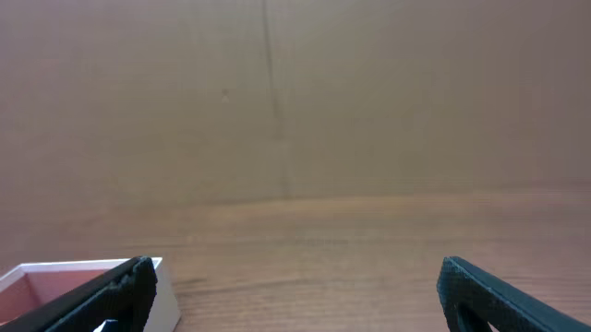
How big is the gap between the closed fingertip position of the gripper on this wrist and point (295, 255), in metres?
0.398

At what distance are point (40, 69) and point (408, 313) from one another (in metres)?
0.815

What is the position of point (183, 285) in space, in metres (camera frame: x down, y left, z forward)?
(0.178, 0.161, 0.439)

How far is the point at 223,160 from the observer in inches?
25.35

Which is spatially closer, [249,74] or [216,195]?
[249,74]

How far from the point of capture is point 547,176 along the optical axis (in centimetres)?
58.6

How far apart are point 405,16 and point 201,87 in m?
0.404

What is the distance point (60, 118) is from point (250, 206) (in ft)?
1.518

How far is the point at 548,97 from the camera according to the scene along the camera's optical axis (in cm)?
54.2

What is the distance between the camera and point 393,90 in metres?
0.567

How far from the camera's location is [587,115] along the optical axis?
544 mm

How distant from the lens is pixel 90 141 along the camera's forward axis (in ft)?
2.181

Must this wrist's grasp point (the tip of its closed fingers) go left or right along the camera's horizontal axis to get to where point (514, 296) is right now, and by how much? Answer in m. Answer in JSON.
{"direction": "right", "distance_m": 0.050}

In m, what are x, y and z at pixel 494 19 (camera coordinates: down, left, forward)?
(-0.251, -0.349, 0.513)

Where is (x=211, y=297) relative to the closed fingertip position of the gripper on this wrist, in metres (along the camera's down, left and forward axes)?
(0.148, 0.111, 0.315)

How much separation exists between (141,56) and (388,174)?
0.553 metres

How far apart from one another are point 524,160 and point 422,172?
0.635 ft

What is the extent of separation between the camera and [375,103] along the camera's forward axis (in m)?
0.578

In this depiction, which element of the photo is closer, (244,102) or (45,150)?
(244,102)

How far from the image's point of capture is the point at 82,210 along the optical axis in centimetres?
72.7

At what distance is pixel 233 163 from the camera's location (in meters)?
0.644

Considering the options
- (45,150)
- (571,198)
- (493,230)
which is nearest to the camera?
(493,230)

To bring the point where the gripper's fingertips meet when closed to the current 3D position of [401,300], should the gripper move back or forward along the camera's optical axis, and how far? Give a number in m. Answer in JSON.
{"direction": "forward", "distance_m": 0.274}

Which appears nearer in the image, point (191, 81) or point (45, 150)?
point (191, 81)

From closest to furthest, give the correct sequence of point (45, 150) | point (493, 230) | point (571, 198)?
point (493, 230) → point (571, 198) → point (45, 150)

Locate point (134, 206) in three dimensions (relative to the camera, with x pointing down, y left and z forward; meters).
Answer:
(0.098, 0.375, 0.705)

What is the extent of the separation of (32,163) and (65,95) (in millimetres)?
202
